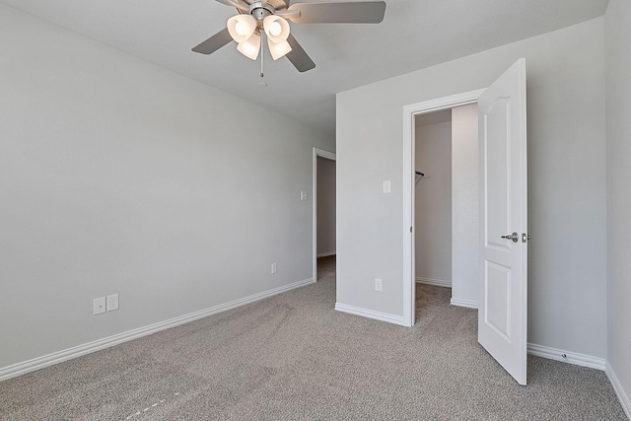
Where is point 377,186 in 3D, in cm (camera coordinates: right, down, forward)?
(62, -24, 301)

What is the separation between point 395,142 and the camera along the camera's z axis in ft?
9.50

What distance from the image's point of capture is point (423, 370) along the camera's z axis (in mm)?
1981

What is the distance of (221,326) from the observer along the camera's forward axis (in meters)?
2.76

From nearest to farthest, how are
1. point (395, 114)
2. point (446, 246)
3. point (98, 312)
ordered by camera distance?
point (98, 312) → point (395, 114) → point (446, 246)

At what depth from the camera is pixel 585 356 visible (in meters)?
2.04

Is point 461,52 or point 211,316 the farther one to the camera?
point 211,316

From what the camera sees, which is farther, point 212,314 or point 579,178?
point 212,314

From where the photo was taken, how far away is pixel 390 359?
6.99ft

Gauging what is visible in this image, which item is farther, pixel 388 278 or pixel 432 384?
pixel 388 278

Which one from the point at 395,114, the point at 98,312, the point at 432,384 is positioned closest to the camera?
the point at 432,384

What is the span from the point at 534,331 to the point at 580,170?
1.19 metres

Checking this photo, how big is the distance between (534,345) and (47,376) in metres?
3.35

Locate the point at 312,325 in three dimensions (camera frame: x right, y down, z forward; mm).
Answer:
(-32, 1067, 2787)

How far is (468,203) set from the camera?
348 cm

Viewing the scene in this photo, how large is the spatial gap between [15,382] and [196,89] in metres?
2.63

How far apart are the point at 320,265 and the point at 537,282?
13.1 ft

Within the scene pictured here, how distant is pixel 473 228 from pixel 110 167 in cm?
364

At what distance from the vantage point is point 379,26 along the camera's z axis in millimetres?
2100

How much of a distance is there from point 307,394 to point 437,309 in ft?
6.78

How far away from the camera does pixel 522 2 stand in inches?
73.3

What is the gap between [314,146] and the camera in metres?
4.61

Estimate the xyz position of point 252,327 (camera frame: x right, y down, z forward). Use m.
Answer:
(-0.57, 1.07, 2.74)
